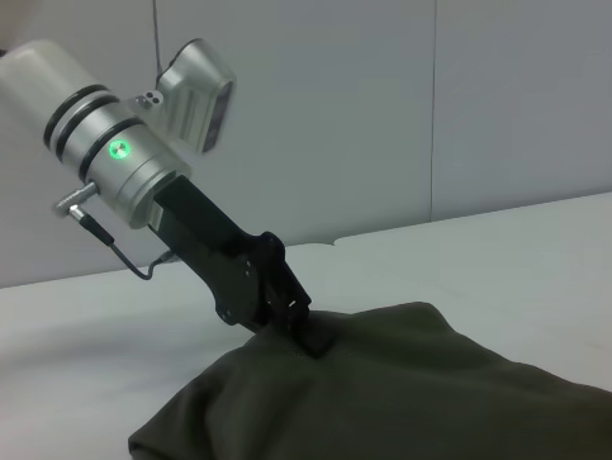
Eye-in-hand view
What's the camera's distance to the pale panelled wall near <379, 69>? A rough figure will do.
1.05 m.
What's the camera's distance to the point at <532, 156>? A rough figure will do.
1.22 m.
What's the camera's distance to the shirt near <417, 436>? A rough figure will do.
0.48 m.
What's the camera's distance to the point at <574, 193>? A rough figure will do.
1.27 m.
